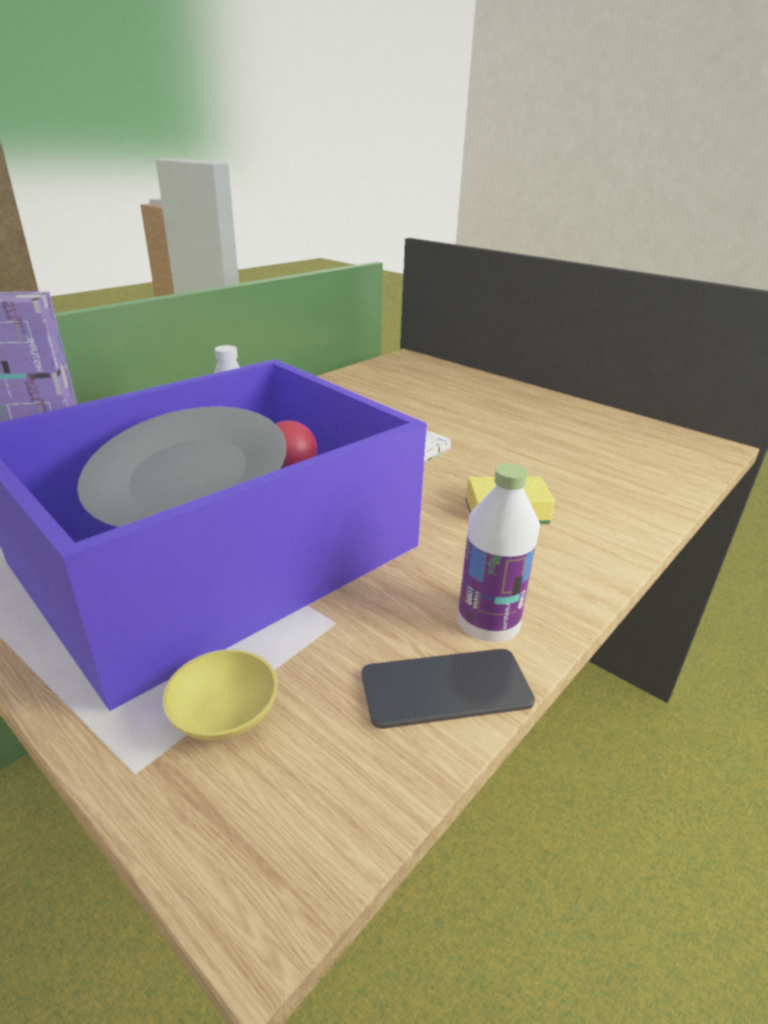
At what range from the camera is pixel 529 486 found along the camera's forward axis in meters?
0.85

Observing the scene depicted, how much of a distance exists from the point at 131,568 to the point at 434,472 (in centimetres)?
55.4

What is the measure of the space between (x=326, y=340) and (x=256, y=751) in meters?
1.11

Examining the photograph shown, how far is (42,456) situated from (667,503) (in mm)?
835

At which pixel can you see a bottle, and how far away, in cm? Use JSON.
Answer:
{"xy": [498, 558], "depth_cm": 58.7}

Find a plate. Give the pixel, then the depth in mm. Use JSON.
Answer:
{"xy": [178, 461], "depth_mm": 696}

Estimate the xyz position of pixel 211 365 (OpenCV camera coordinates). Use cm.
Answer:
(-34.8, -29.6, 123.6)

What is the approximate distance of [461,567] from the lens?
753mm

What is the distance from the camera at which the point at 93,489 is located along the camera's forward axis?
2.125ft

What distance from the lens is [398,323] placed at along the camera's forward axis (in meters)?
4.23

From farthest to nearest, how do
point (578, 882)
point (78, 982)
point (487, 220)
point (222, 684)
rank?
point (487, 220) > point (578, 882) > point (78, 982) > point (222, 684)

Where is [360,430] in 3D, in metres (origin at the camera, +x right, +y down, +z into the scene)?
(-0.030, -0.103, 0.773)

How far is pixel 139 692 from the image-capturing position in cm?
56.5

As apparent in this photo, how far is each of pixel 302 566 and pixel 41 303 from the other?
43.4 cm

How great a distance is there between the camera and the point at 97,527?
0.78 metres

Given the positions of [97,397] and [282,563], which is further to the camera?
[97,397]

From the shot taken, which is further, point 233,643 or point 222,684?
point 233,643

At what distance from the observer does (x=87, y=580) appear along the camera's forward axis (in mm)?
483

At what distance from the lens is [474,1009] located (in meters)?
0.90
